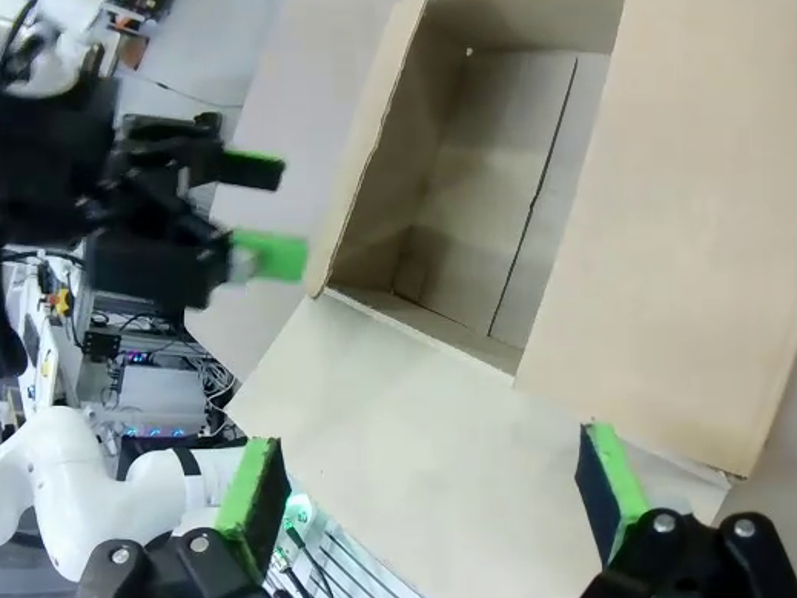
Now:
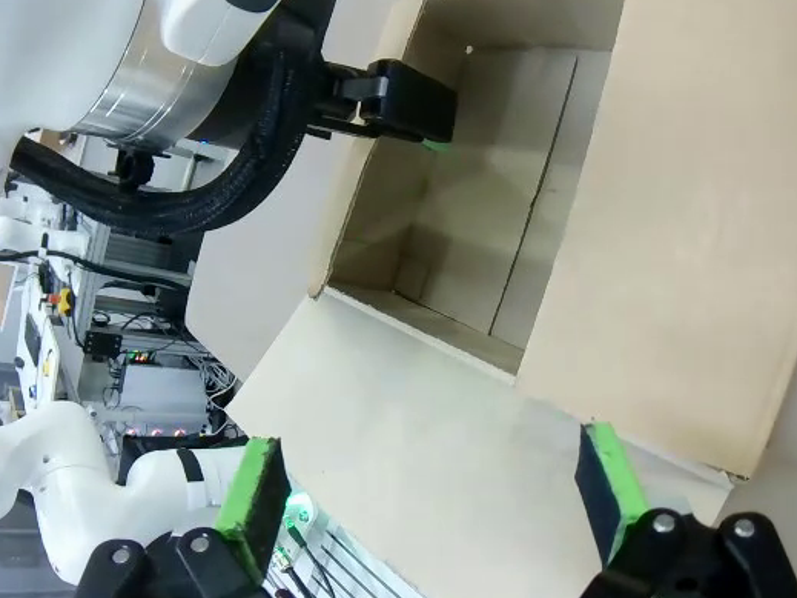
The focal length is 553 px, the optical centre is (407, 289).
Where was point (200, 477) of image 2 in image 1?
[199, 477]
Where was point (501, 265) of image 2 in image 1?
[500, 265]
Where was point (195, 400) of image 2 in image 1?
[194, 401]
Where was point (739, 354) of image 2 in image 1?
[737, 354]
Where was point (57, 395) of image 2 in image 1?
[56, 396]
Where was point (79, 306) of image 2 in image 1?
[77, 307]
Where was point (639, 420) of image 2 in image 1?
[638, 420]
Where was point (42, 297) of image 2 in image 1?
[40, 297]
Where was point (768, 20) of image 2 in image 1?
[767, 23]
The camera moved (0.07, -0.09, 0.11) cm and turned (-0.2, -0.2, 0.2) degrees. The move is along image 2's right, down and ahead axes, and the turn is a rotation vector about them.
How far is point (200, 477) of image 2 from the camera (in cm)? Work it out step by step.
In image 1: (199, 477)
Lens distortion: too large to triangulate
Estimated depth ≈ 64.0 cm
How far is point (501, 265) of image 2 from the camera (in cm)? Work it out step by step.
In image 1: (500, 265)
Lens distortion: small
Corrected for the turn = (500, 265) rotated by (0.2, 0.2, -0.2) degrees = (502, 263)
Disparity in y = 263 − 265 = -2 px, too small to triangulate
Estimated depth ≈ 43.7 cm
